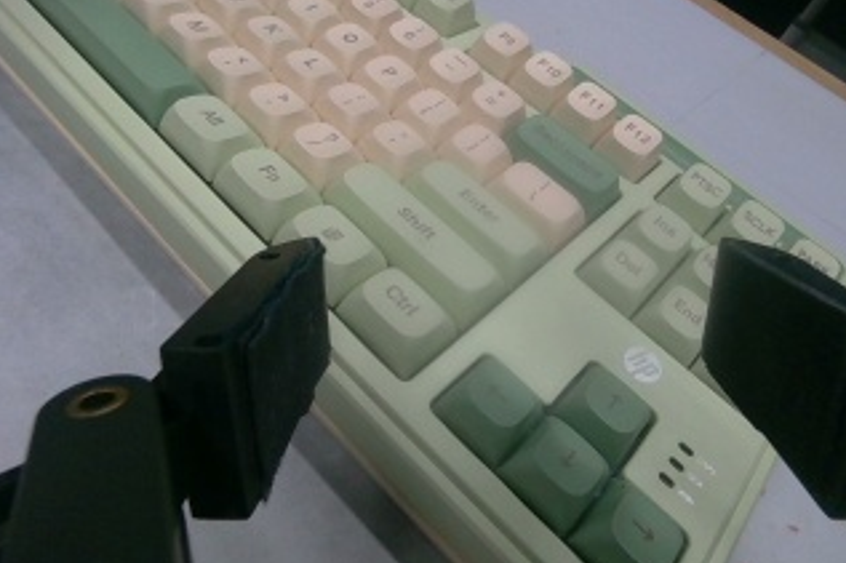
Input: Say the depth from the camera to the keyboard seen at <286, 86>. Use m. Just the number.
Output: 0.163
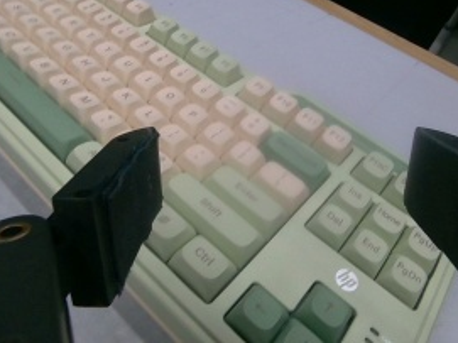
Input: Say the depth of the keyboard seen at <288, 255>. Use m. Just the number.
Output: 0.160
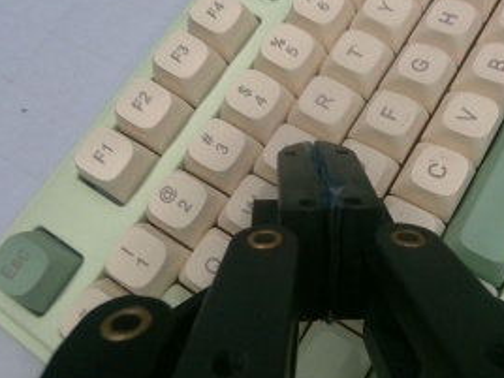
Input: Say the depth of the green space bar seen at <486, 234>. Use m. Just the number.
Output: 0.102
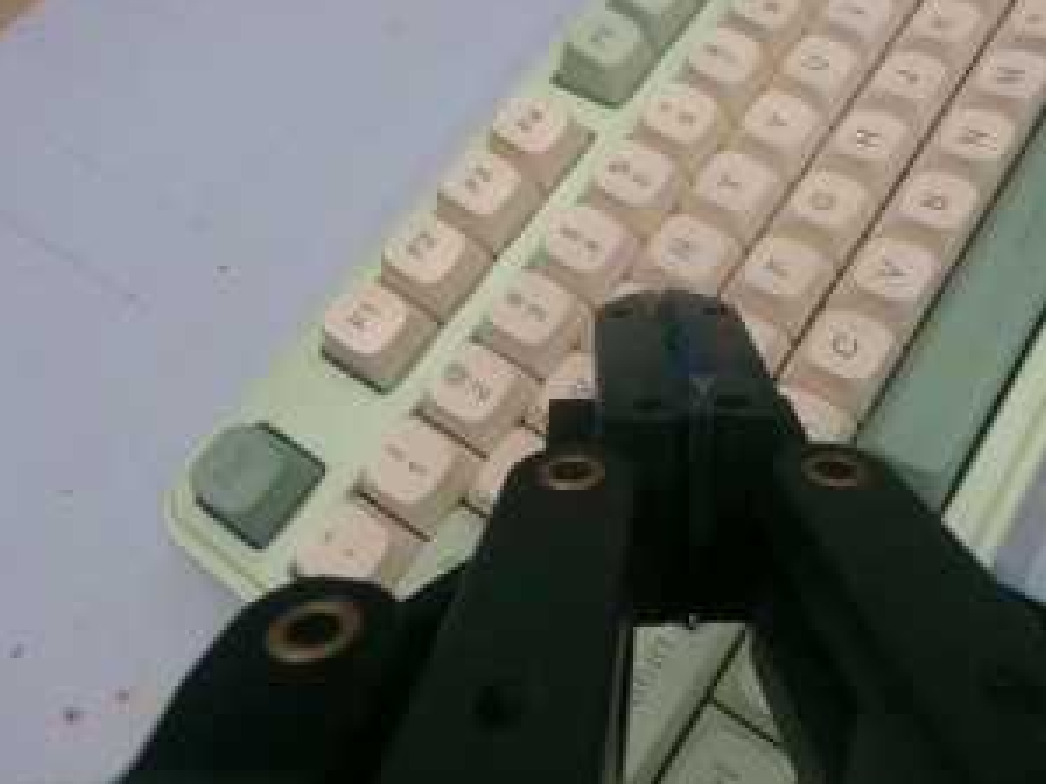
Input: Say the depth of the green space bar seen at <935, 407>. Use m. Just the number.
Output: 0.135
